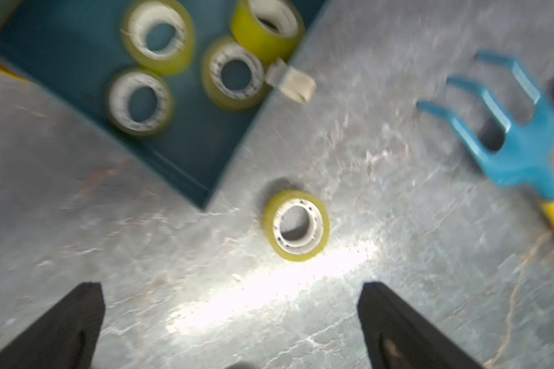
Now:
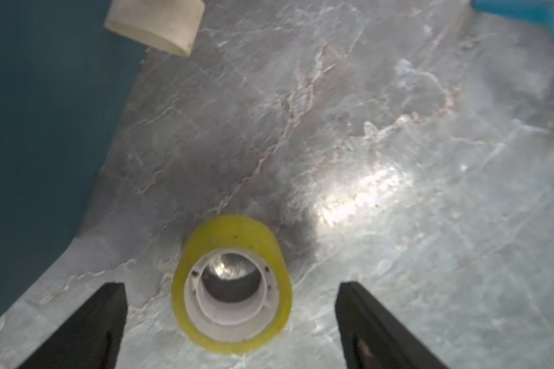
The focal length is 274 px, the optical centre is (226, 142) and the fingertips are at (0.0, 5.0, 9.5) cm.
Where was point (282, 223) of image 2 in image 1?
[321, 199]
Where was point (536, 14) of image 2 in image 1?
[443, 114]
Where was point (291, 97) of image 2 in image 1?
[332, 133]
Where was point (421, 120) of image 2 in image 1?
[393, 155]
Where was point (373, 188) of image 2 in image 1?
[368, 187]
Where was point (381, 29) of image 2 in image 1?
[376, 109]
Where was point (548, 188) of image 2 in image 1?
[454, 201]
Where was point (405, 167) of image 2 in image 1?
[385, 179]
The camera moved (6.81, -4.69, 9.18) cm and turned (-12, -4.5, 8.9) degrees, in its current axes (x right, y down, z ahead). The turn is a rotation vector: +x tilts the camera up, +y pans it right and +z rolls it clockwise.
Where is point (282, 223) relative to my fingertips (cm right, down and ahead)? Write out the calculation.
Same point in image 1: (321, 199)
Lens distortion: small
Without the rotation = (321, 199) rotated by (12, 4.5, -8.9) degrees = (348, 125)
Parallax in y = 125 − 223 = -98 px
Pixels from centre = 125 − 142 = -17 px
Depth = (focal length × move down − pixels from centre × move ahead) / parallax = (274 × (-4.69) − (-17) × 9.18) / (-98) = (-1285.06 − (-156.06)) / (-98) = -1129 / (-98) = 11.5 cm
Right of the camera ≈ 2.4 cm
Down from the camera ≈ 3.2 cm
Offset = (right, down, depth) − fingertips = (2.4, 3.2, 11.5) − (0.0, 5.0, 9.5) = (2.4, -1.8, 2.0) cm
Would the fingertips close on that exact spot? no
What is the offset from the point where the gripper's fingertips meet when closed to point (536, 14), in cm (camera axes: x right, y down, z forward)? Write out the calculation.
Same point in image 1: (443, 114)
Lens distortion: small
Without the rotation = (443, 114) rotated by (12, 4.5, -8.9) degrees = (483, 9)
Parallax in x = 483 − 536 = -53 px
Pixels from centre = 483 − 226 = 257 px
Depth = (focal length × move right − pixels from centre × move ahead) / parallax = (274 × 6.81 − 257 × 9.18) / (-53) = (1865.94 − 2359.26) / (-53) = -493.32 / (-53) = 9.3 cm
Right of the camera ≈ 10.7 cm
Down from the camera ≈ -4.1 cm
Offset = (right, down, depth) − fingertips = (10.7, -4.1, 9.3) − (0.0, 5.0, 9.5) = (10.7, -9.1, -0.2) cm
Would the fingertips close on that exact spot? no
